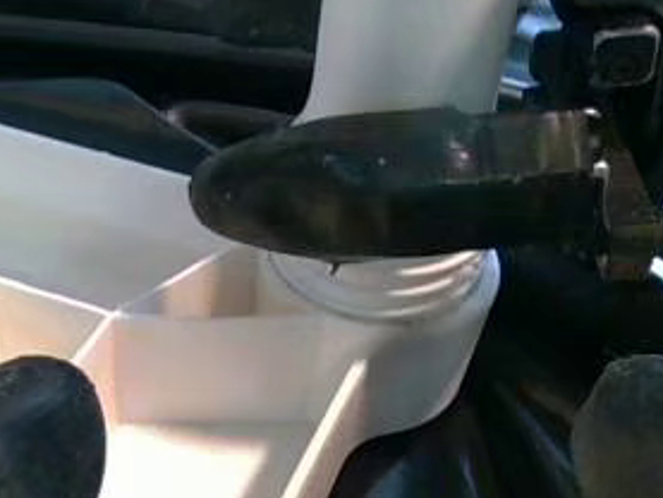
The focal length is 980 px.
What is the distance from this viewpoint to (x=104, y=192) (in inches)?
8.80

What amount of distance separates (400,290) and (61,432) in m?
0.117

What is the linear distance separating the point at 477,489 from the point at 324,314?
0.167 feet

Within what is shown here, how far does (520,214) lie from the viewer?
0.167 m

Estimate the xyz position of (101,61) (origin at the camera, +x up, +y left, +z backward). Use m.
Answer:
(0.062, 0.076, -0.324)

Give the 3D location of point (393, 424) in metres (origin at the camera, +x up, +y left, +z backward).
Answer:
(-0.040, -0.014, -0.216)

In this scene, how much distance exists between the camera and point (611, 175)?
0.171 metres

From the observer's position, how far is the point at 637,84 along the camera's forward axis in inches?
7.15

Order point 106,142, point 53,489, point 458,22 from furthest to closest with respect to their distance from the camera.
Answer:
point 106,142 → point 458,22 → point 53,489

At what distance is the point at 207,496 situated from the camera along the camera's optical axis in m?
0.192

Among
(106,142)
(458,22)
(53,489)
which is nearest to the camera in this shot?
(53,489)

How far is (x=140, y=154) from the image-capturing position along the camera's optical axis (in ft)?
0.881

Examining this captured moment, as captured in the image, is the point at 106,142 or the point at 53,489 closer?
the point at 53,489

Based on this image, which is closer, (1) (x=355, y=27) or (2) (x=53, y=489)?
(2) (x=53, y=489)

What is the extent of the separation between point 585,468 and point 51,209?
0.527ft

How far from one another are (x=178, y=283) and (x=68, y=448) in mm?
115

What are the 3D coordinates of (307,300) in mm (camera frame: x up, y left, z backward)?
(-11, 5, -201)

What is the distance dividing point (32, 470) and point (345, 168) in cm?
9.4

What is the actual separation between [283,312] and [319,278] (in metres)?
0.011

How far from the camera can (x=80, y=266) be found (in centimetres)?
23.3

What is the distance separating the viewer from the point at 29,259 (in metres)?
0.236

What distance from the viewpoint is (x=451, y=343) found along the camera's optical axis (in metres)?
0.208

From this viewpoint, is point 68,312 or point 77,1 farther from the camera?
point 77,1
